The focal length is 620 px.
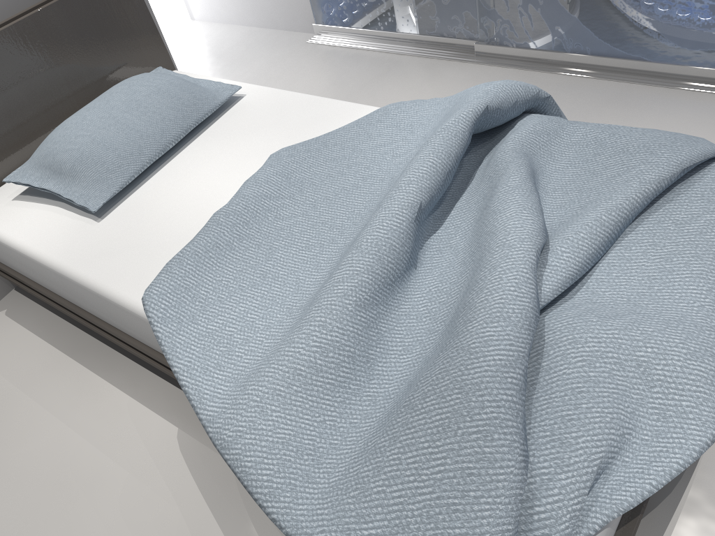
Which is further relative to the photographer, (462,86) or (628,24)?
(462,86)

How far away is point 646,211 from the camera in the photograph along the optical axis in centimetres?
136

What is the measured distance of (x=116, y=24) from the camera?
7.57ft

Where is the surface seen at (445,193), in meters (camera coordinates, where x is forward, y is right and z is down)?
(1.54, 0.22, -0.18)

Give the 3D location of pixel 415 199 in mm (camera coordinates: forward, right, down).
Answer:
(1357, 128, -149)

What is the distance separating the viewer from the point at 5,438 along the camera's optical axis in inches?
73.0

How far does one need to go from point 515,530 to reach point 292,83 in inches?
106

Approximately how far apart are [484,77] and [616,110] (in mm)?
639

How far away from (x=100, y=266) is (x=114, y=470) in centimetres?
56

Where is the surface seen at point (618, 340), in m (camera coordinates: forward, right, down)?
(1.07, 0.45, 0.13)

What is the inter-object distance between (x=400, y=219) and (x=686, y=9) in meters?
1.72

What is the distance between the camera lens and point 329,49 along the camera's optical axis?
335cm

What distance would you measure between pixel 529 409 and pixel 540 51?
2.15m

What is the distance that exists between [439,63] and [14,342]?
2.19 m

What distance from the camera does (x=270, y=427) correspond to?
112cm

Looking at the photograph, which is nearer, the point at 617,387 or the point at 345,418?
the point at 617,387

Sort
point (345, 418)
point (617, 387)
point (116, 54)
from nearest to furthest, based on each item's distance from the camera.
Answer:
point (617, 387) → point (345, 418) → point (116, 54)

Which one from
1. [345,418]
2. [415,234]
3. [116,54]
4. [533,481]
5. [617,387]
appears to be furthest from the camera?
[116,54]

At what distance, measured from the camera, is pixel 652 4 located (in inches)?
92.7

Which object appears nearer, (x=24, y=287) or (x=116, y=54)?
(x=24, y=287)

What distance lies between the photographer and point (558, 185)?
1.46m

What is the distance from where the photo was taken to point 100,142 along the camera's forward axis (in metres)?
1.89

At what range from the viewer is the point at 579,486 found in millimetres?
912
